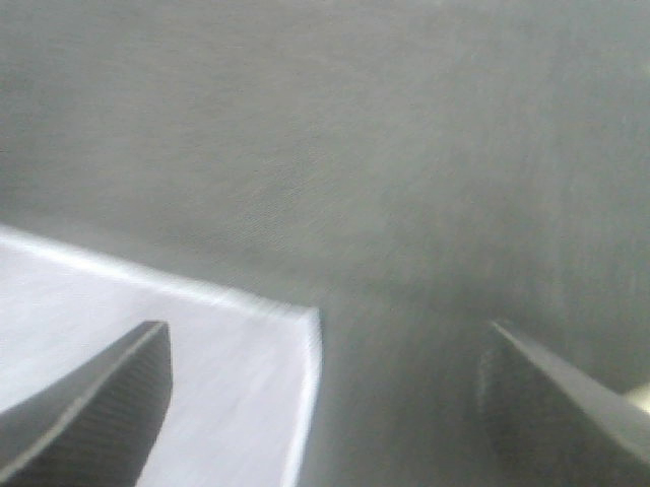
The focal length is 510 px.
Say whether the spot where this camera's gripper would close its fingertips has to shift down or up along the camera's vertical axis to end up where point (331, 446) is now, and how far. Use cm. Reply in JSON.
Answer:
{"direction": "down", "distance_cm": 10.6}

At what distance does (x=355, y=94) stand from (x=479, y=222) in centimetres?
15.5

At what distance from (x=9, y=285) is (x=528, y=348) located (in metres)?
0.355

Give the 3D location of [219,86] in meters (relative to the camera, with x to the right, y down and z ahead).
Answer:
(-0.091, -0.120, 0.440)

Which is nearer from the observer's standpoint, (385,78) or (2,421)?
(2,421)

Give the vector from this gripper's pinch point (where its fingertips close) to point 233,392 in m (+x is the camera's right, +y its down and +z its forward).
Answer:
(-0.059, 0.076, 0.207)

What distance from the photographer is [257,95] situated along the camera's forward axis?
1.438ft

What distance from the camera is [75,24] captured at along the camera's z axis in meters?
0.459

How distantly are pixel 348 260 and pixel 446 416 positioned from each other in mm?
124

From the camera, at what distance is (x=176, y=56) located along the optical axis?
0.451m

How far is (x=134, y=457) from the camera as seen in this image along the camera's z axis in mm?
100

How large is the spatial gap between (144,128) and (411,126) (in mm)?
221

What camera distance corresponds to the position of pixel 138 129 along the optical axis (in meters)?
0.412

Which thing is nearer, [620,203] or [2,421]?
[2,421]

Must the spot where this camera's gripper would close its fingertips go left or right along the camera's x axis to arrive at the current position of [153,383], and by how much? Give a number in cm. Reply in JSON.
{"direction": "left", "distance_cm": 3.6}

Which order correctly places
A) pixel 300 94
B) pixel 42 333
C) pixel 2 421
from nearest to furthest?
pixel 2 421 → pixel 42 333 → pixel 300 94

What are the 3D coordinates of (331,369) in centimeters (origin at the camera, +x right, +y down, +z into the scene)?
(0.4, 9.6, 33.9)

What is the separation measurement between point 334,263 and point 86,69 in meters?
0.272

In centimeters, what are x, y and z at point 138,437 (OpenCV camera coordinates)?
(-3.7, 4.2, 10.1)

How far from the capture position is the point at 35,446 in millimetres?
68

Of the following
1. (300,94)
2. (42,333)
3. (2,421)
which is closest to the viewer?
(2,421)

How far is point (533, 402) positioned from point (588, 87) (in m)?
0.460

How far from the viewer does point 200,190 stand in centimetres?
39.0

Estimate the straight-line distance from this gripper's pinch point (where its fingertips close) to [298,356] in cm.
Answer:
22.9

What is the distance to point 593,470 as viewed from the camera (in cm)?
7.6

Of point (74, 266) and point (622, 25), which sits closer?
point (74, 266)

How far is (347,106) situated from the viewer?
0.440 m
